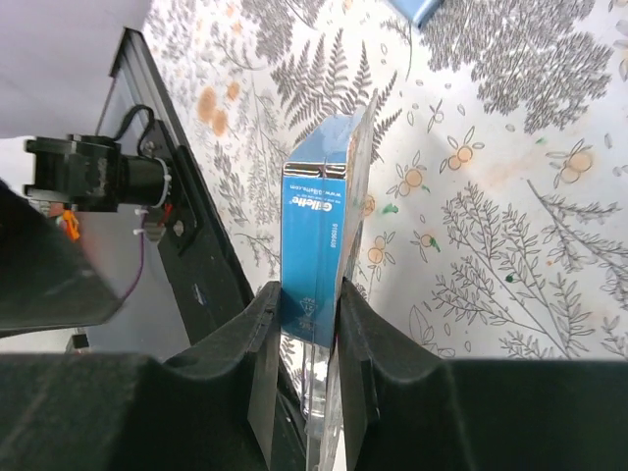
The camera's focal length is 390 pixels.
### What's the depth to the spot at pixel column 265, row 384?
9.1 cm

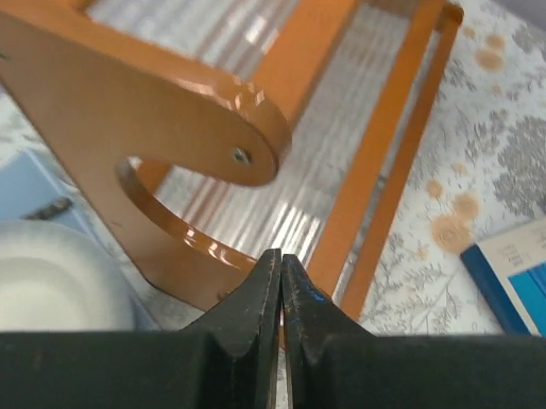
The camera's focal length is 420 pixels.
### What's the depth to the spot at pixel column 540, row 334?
36.0 cm

